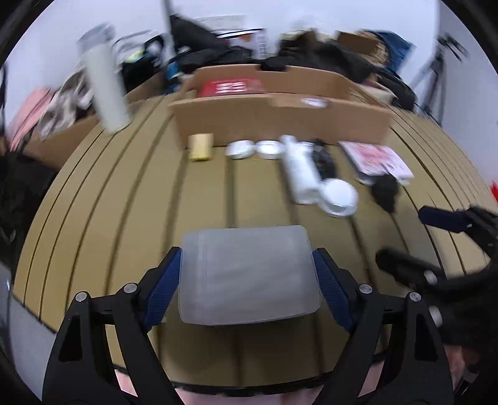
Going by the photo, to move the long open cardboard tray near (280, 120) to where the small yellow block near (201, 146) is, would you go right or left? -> Left
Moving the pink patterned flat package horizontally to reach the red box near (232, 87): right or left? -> Left
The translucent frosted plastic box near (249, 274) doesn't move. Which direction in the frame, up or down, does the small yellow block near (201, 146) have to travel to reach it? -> Down
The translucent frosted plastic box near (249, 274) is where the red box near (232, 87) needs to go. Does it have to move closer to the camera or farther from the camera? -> Closer
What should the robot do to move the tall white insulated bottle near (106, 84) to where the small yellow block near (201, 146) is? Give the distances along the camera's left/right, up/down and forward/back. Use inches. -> Right: 8 in; down: 5 in; back: 0 in
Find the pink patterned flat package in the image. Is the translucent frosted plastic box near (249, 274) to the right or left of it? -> Left
